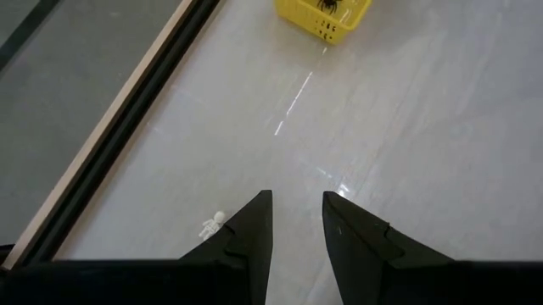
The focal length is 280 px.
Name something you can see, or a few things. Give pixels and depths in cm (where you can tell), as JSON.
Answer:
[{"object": "white skeleton", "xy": [212, 224]}, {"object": "yellow basket", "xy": [327, 17], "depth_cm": 30.0}]

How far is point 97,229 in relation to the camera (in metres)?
0.30

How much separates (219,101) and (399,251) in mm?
300

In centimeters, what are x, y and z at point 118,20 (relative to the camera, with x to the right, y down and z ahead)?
(-72.1, -62.5, 125.9)

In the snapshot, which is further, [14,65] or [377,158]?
[14,65]

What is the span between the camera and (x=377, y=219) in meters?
0.08

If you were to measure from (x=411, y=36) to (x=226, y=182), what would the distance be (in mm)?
304

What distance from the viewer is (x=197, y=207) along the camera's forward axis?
311mm

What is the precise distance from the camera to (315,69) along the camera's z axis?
0.34 meters

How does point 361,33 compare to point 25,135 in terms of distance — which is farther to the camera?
point 25,135

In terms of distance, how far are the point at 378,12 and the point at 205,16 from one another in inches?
8.94

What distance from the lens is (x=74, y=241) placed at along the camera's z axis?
30.0 centimetres

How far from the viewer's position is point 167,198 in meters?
0.31

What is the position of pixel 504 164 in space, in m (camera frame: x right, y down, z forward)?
(0.282, 0.011, 0.333)

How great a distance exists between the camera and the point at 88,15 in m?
1.26

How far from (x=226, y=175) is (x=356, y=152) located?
0.512 ft

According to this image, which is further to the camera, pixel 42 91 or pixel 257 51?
pixel 42 91

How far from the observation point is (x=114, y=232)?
0.30 meters
